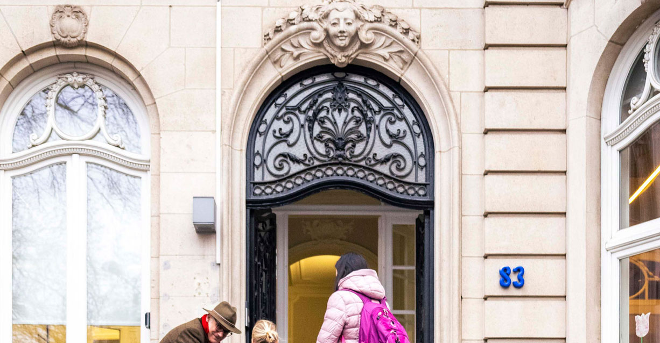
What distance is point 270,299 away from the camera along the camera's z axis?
38.4ft

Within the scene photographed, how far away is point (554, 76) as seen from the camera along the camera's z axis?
11.2 m

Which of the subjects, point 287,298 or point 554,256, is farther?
point 287,298

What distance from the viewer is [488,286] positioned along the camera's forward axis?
10934mm

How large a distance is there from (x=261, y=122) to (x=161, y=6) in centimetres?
148

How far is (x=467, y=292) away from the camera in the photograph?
11.0 metres

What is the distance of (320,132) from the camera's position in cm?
1150

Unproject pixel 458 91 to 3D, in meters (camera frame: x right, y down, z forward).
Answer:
(1.25, -0.78, 11.33)

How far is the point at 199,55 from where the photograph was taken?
1131 centimetres

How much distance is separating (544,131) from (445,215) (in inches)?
48.6

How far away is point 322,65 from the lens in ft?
38.0

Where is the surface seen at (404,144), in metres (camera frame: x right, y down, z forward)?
(0.73, -0.26, 11.49)

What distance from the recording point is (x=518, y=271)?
10.9 m

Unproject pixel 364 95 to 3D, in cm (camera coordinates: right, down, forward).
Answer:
(34, -75, 1157)

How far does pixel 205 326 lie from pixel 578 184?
4.02 m

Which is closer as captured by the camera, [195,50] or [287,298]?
[195,50]

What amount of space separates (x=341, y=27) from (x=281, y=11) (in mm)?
617

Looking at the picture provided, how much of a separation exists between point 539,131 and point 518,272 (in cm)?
136

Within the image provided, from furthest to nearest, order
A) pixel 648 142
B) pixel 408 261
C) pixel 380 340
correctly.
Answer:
1. pixel 408 261
2. pixel 648 142
3. pixel 380 340

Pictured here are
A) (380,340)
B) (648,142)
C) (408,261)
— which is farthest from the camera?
(408,261)

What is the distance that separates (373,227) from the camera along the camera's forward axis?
1406 cm

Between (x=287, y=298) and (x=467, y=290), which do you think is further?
(x=287, y=298)

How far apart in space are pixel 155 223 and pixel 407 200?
245 cm
